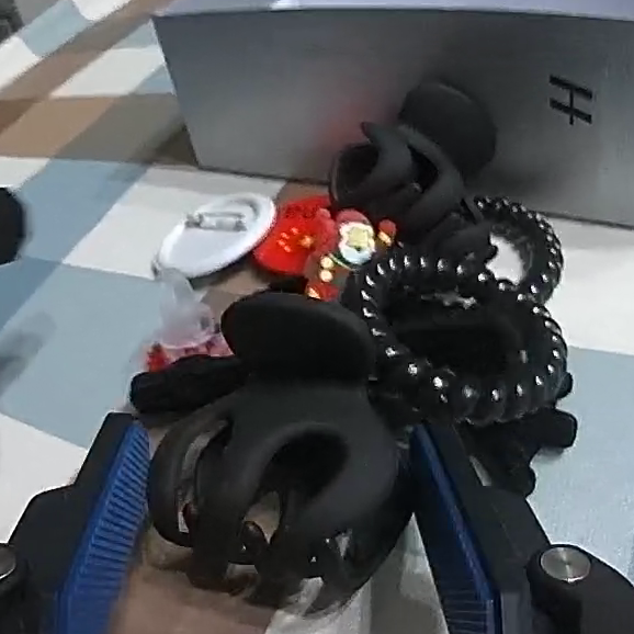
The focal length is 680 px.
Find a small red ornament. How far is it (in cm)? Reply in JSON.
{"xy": [330, 247], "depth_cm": 15.7}
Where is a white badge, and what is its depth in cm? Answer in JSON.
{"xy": [215, 236], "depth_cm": 21.4}
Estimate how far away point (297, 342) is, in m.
0.119
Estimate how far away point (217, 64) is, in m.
0.219
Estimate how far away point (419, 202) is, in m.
0.155
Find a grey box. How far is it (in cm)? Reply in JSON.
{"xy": [301, 72], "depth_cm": 20.5}
